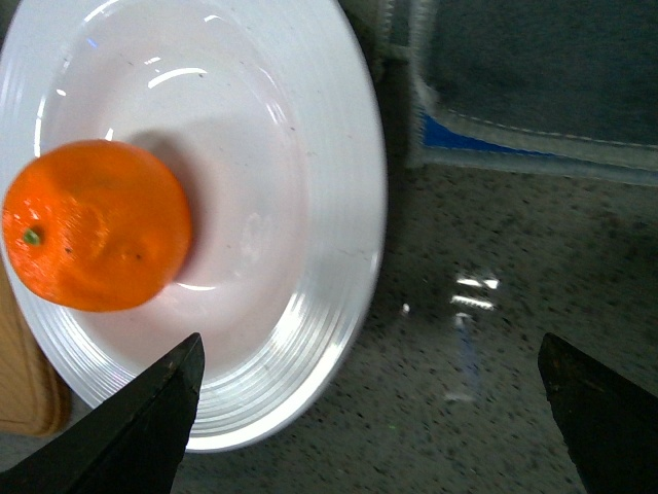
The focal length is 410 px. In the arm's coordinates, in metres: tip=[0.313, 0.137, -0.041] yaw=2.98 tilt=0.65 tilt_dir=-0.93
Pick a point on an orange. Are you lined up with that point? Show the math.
Orange: pixel (97, 223)
Going straight down, the gripper lands at: (432, 297)
Error right in the image ~ -0.109 m
Error up in the image ~ 0.026 m
Image right, in the arm's axes = (cos(yaw), sin(yaw)) = (cos(2.98), sin(2.98)) = (-0.987, 0.161)
Image up, in the arm's axes = (-sin(yaw), cos(yaw)) = (-0.161, -0.987)
Move = error right * image right + error up * image up = -0.109 * (-0.987, 0.161) + 0.026 * (-0.161, -0.987) = (0.103, -0.043) m
New position = tip + move = (0.313, 0.137) + (0.103, -0.043) = (0.416, 0.094) m
Distance to move = sqrt(0.103**2 + (-0.043)**2) = 0.112 m
Lined up (within 0.02 m)? 0.112 >= 0.02, so no
